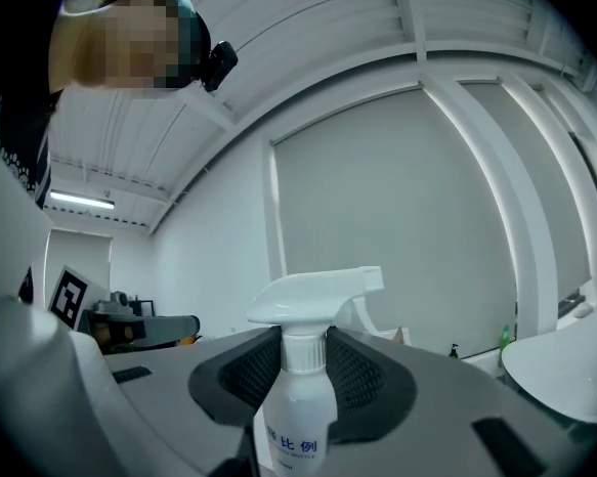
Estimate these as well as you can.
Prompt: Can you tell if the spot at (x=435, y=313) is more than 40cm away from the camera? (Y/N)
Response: Y.

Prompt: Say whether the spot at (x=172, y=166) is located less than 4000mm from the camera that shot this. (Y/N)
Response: Y.

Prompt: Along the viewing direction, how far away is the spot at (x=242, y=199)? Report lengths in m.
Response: 1.339m.

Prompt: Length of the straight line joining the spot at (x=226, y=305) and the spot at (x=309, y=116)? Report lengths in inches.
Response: 76.0in.

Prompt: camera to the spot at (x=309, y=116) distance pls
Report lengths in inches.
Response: 51.5in.

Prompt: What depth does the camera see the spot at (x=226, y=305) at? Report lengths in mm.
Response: 1218mm.

